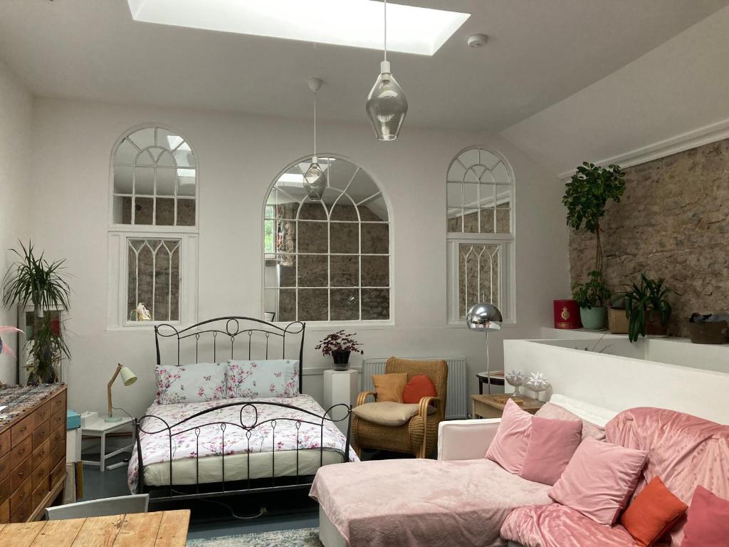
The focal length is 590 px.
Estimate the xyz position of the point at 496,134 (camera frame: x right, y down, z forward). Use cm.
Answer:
(152, -159, 674)

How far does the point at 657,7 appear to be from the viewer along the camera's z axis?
3746 millimetres

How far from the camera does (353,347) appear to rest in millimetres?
5980

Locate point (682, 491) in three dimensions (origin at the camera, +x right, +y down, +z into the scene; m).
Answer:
(1.39, 0.95, 2.55)

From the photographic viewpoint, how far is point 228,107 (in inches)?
229

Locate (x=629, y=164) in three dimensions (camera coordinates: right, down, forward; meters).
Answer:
(2.65, -1.09, 5.86)

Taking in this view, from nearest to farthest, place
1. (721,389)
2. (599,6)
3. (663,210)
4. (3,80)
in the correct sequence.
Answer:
(721,389), (599,6), (3,80), (663,210)

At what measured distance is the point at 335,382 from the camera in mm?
5703

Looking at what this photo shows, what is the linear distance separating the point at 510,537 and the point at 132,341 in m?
4.09

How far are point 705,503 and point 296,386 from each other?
383 cm

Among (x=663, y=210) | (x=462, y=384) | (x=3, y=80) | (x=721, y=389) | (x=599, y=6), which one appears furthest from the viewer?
(x=462, y=384)

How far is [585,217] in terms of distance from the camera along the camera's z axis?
617 centimetres

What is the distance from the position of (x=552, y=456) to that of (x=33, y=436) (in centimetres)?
300

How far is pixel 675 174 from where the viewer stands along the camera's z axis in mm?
5340

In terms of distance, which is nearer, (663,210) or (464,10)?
(464,10)

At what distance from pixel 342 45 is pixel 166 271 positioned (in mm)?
2909

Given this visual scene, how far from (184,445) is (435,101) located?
3763 millimetres

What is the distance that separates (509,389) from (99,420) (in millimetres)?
3675

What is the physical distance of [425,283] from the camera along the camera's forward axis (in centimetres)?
646

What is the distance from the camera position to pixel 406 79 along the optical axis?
504 centimetres

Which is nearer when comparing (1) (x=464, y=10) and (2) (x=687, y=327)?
(1) (x=464, y=10)

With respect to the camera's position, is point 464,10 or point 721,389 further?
point 464,10

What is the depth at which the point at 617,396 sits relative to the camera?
3.57 meters
